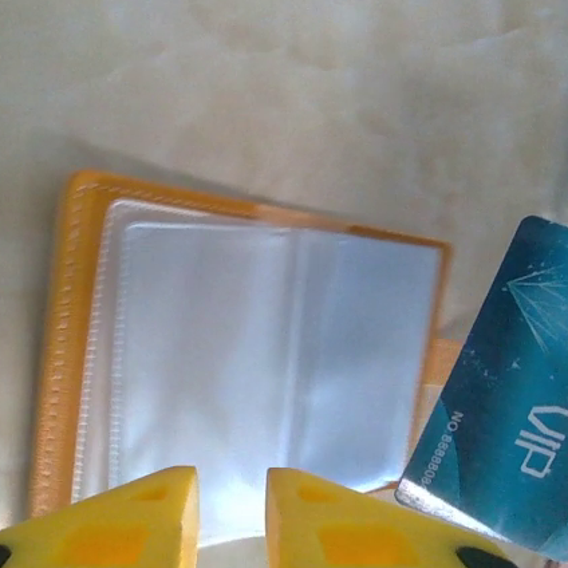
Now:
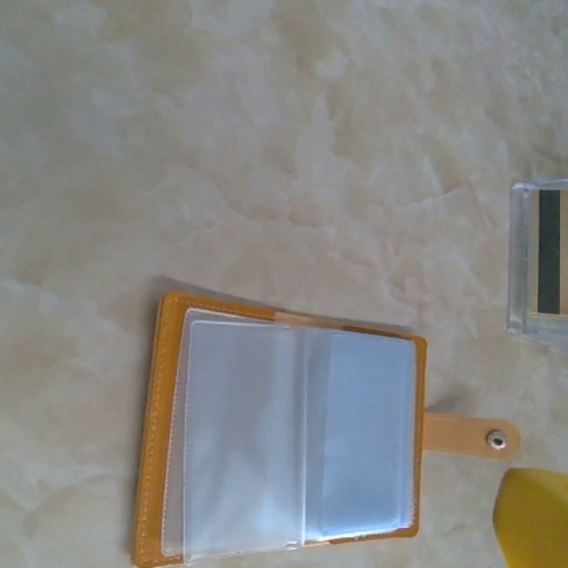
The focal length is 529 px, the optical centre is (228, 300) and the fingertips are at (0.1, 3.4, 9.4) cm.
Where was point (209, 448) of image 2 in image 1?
[150, 417]
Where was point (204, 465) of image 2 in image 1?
[142, 442]
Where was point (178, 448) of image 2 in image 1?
[98, 422]
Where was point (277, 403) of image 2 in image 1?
[252, 343]
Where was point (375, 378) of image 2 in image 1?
[386, 301]
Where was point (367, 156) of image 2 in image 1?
out of view
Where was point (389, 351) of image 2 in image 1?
[406, 263]
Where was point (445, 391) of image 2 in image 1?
[459, 310]
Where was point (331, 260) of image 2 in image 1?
[343, 125]
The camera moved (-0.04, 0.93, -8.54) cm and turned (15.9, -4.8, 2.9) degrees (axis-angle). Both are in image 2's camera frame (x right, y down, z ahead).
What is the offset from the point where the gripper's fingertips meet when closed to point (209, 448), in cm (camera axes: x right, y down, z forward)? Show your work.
Same point in image 1: (150, 417)
Lens distortion: small
With the camera's turn undone = (150, 417) rotated by (-15.9, 4.8, -2.9) degrees = (200, 587)
Disparity in y = 587 - 448 = 139 px
Pixels from centre = 587 - 300 = 287 px
Depth = (focal length × move down - pixels from centre × move ahead) / disparity = (529 × 0.93 - 287 × (-8.54)) / 139 = (491.97 - (-2450.98)) / 139 = 2942.95 / 139 = 21.2 cm
Right of the camera = (x - centre x) × depth / focal length = (209 - 228) × 21.2 / 529 = -0.8 cm
Down from the camera = (y - centre y) × depth / focal length = (448 - 300) × 21.2 / 529 = 5.9 cm
From the fingertips = (right, down, depth) - fingertips = (-0.8, 5.9, 21.2) - (0.1, 3.4, 9.4) = (-0.9, 2.5, 11.8) cm
Between the fingers? no
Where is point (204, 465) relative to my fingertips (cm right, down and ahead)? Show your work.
Same point in image 1: (142, 442)
Lens distortion: small
With the camera's turn undone = (142, 442) rotated by (-15.9, 4.8, -2.9) degrees = (191, 618)
Disparity in y = 618 - 465 = 153 px
Pixels from centre = 618 - 300 = 318 px
Depth = (focal length × move down - pixels from centre × move ahead) / disparity = (529 × 0.93 - 318 × (-8.54)) / 153 = (491.97 - (-2715.72)) / 153 = 3207.69 / 153 = 21.0 cm
Right of the camera = (x - centre x) × depth / focal length = (204 - 228) × 21.0 / 529 = -1.0 cm
Down from the camera = (y - centre y) × depth / focal length = (465 - 300) × 21.0 / 529 = 6.6 cm
From the fingertips = (right, down, depth) - fingertips = (-1.0, 6.6, 21.0) - (0.1, 3.4, 9.4) = (-1.1, 3.2, 11.6) cm
Between the fingers? no
